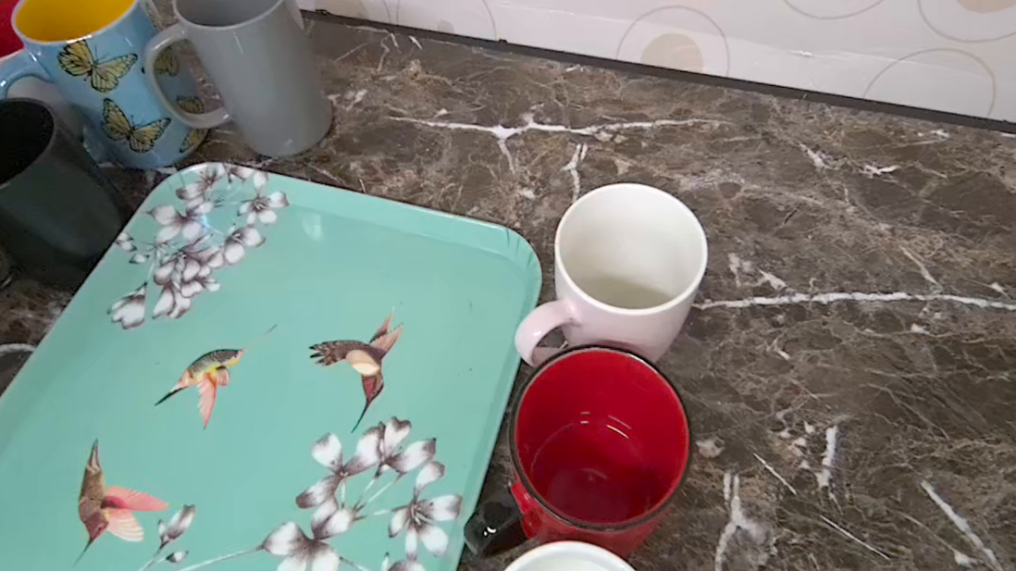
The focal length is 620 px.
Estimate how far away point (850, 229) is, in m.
0.462
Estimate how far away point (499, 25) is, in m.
0.603
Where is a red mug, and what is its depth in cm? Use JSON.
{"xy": [599, 422], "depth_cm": 35.6}
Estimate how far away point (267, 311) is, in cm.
43.2
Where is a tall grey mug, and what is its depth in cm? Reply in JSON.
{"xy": [241, 29], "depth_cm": 41.6}
